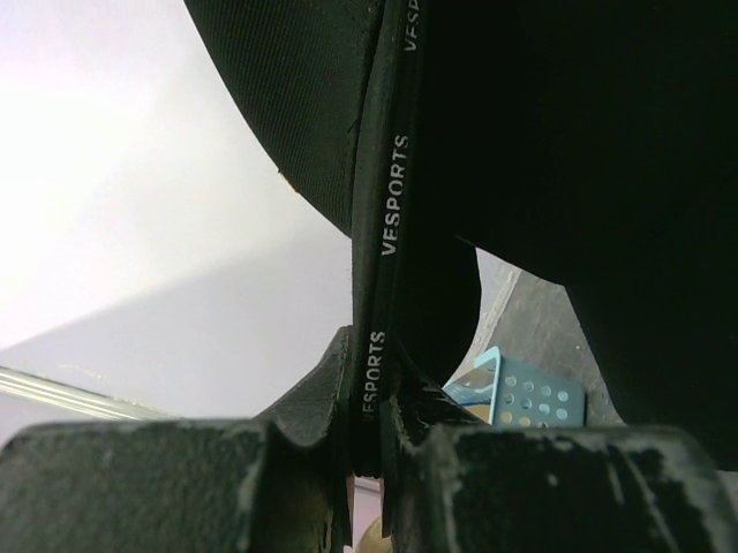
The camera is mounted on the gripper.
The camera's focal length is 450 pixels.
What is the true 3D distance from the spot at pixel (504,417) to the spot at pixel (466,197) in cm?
23.8 centimetres
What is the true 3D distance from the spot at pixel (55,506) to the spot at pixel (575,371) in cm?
44.0 centimetres
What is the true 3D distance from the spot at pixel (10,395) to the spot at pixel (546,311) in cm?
97.3 centimetres
